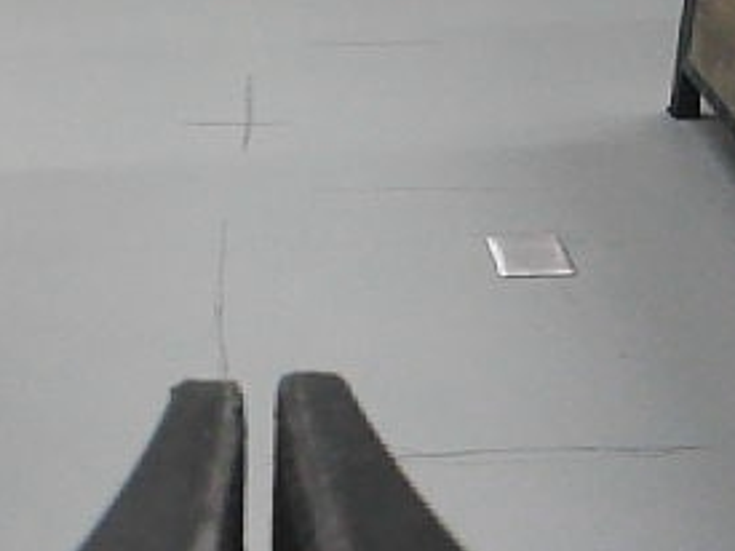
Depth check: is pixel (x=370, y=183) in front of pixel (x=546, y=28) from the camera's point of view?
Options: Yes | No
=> Yes
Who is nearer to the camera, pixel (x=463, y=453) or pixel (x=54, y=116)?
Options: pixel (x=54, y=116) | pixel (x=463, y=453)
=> pixel (x=463, y=453)
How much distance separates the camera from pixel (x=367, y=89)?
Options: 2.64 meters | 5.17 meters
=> 2.64 meters
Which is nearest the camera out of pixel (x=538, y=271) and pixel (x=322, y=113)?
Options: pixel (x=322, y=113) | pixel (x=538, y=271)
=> pixel (x=538, y=271)
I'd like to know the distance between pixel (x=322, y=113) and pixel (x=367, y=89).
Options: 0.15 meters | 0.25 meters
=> 0.15 meters
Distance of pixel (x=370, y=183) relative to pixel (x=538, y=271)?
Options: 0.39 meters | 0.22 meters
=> 0.39 meters
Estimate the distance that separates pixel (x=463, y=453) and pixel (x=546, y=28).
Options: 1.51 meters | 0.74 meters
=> 1.51 meters
